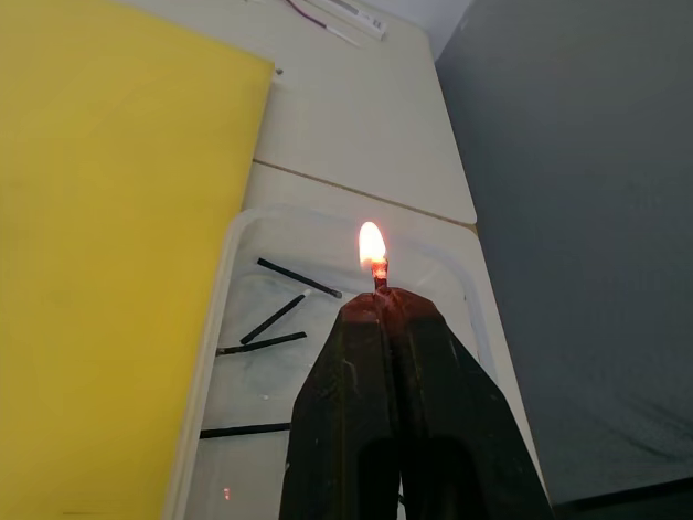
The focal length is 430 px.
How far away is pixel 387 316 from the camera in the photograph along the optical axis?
8.9 centimetres

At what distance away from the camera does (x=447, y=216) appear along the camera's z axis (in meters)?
0.394

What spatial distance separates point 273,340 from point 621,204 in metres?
0.279

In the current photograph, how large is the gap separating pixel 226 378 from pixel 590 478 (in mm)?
269

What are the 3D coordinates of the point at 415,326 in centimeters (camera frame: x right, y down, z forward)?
(1.3, 1.2, 7.9)

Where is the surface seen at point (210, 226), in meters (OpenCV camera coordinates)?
(-0.081, -0.020, 0.257)

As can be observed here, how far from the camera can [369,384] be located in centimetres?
6.7

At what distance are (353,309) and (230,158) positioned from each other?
9.52 inches

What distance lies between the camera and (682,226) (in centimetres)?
28.5

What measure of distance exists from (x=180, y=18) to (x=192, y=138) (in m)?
0.177

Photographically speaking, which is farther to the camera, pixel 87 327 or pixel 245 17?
pixel 245 17

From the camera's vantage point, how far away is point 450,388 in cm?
6.7

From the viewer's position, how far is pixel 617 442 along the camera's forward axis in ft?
0.967

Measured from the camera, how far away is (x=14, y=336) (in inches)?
7.17

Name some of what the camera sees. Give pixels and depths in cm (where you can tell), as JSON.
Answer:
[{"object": "burning match", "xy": [380, 279], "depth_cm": 10.7}, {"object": "clear tray", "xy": [241, 234]}]

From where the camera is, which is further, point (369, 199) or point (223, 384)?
point (369, 199)

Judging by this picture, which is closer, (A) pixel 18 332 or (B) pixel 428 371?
(B) pixel 428 371

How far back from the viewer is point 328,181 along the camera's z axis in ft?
1.148
